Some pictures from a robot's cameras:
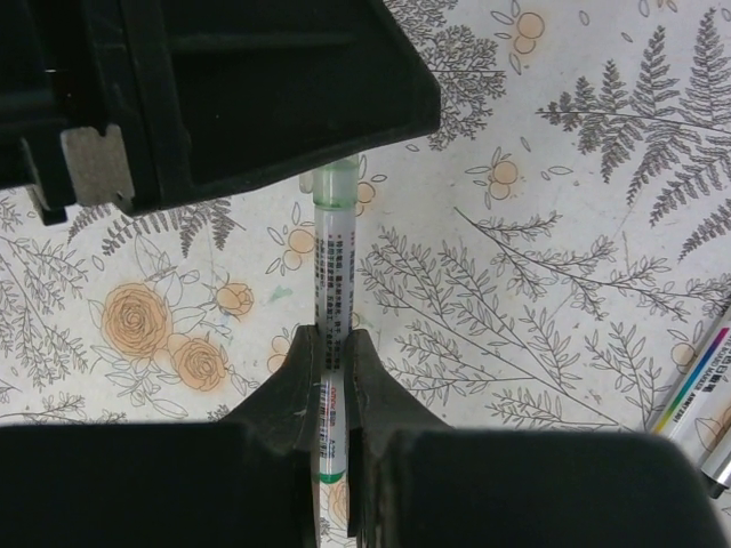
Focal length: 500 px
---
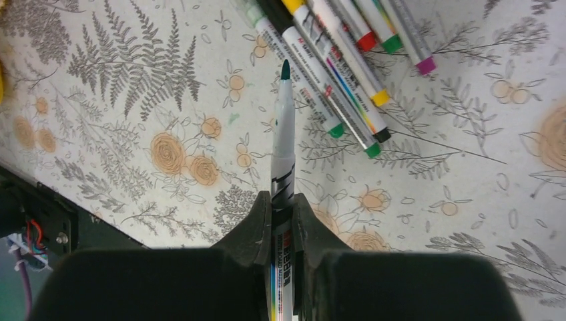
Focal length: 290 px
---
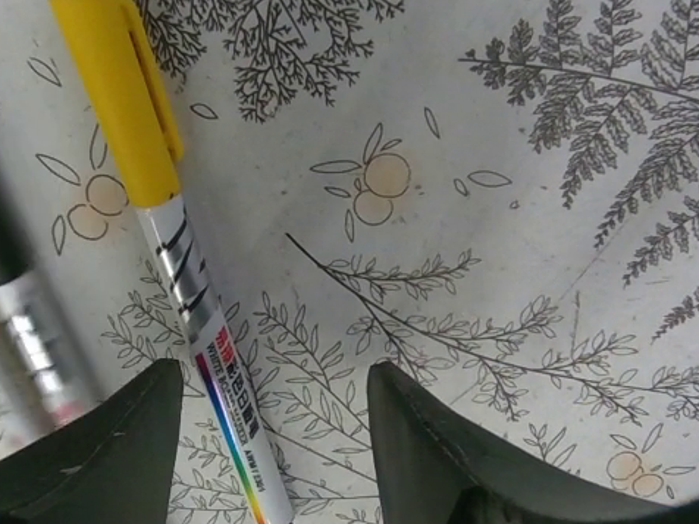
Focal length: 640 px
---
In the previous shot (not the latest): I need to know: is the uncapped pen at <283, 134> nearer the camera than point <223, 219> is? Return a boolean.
True
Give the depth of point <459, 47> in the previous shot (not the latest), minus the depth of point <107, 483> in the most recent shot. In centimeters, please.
8.2 centimetres.
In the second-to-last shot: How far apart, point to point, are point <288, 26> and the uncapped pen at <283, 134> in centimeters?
9.4 centimetres.
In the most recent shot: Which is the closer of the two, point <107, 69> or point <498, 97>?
Point <107, 69>.
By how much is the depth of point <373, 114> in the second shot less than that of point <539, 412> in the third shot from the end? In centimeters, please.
4.1 centimetres.
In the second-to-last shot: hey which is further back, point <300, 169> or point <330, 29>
Point <300, 169>.
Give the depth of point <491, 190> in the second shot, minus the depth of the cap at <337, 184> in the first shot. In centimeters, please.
5.1 centimetres.
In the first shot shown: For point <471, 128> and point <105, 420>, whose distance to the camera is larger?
Point <105, 420>.
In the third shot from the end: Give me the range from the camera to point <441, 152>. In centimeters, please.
21.7 centimetres.
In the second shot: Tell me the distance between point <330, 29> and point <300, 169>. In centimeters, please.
9.8 centimetres.
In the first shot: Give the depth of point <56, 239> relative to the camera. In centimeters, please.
25.0 centimetres.
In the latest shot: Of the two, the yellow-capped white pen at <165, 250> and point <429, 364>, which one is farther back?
Point <429, 364>.
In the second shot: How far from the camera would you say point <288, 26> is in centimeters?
18.6 centimetres.
